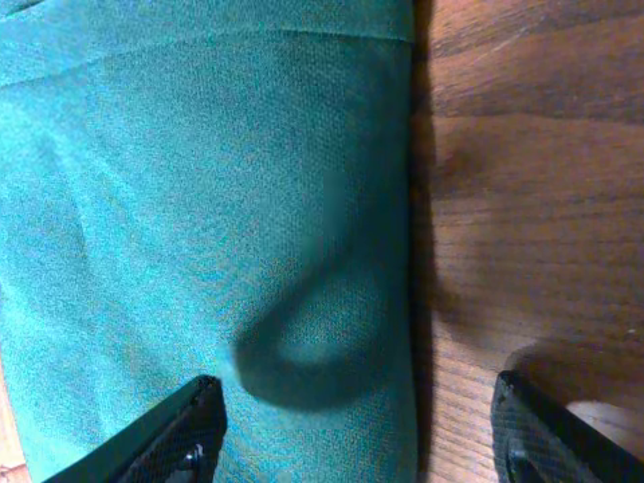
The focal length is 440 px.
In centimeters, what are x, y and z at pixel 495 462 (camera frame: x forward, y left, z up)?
(9.1, -3.7, -4.8)

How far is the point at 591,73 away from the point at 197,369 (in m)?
0.102

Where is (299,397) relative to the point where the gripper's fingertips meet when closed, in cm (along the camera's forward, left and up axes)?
(0.4, 1.0, -0.1)

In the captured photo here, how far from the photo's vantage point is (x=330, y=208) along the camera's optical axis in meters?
0.088

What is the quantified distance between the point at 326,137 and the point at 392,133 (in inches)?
0.63

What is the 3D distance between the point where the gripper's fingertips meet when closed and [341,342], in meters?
0.012

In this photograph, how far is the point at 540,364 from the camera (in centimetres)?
8.5

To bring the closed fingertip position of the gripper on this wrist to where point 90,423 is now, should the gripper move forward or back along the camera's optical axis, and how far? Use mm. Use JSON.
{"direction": "forward", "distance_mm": 32}

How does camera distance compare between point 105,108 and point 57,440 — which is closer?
point 105,108

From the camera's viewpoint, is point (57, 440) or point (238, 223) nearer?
point (238, 223)

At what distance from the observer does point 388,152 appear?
9.3cm

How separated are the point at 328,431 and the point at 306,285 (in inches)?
1.40

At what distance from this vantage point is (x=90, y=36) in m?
0.093

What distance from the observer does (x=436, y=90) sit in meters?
0.096

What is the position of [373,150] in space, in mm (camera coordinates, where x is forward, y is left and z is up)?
(90, -11, 19)

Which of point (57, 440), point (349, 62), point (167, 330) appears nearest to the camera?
point (349, 62)

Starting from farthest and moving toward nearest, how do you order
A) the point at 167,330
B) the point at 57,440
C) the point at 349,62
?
the point at 57,440, the point at 167,330, the point at 349,62

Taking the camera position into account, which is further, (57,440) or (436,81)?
(57,440)

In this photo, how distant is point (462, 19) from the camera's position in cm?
8.8

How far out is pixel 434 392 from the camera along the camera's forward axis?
4.31 inches

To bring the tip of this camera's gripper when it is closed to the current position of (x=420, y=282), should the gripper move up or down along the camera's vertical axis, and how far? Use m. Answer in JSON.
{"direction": "up", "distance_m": 0.024}

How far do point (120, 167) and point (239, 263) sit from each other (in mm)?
35

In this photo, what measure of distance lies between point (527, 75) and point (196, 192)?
0.069 meters

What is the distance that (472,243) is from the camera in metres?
0.094

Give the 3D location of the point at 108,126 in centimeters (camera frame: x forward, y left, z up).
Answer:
(9.8, 4.7, 2.5)

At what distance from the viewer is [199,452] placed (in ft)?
0.275

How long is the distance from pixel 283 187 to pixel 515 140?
4.6cm
